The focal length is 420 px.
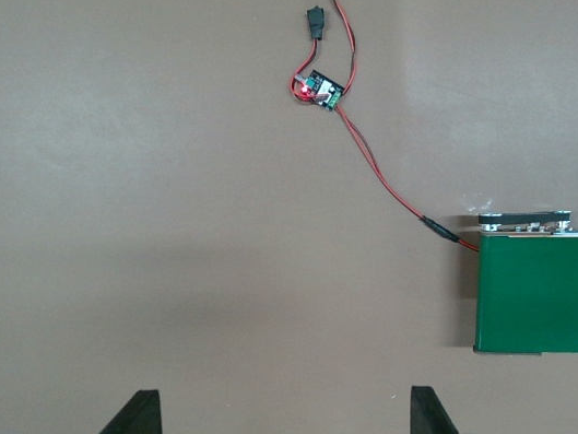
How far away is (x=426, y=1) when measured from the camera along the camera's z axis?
543mm

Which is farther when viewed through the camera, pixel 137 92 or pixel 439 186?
pixel 137 92

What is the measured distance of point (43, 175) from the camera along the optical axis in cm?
63.2

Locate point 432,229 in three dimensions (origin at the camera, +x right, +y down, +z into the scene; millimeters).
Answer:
(197, 17, 571)

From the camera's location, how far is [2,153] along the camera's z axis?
0.64 metres

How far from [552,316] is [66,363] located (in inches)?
27.46

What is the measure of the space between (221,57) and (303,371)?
1.499ft

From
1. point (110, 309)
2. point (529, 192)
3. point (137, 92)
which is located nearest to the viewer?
point (529, 192)

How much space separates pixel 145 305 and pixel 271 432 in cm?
27.1

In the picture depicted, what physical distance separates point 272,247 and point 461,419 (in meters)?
0.38

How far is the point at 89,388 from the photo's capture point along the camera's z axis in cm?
66.2

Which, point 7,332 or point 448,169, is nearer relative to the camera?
point 448,169

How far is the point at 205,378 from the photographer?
0.64m

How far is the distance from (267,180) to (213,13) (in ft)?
0.76

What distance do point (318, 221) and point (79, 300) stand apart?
379 millimetres

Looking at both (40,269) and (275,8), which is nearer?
(275,8)

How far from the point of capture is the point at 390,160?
570mm

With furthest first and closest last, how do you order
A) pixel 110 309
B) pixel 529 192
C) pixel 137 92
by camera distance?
pixel 110 309 > pixel 137 92 > pixel 529 192

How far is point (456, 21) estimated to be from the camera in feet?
1.77

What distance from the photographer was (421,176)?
0.57 metres

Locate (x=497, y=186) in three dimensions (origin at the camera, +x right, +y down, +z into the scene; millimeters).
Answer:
(282, -41, 556)

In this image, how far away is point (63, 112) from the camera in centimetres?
61.8

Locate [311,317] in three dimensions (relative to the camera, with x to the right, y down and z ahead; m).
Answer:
(0.033, 0.145, 0.606)
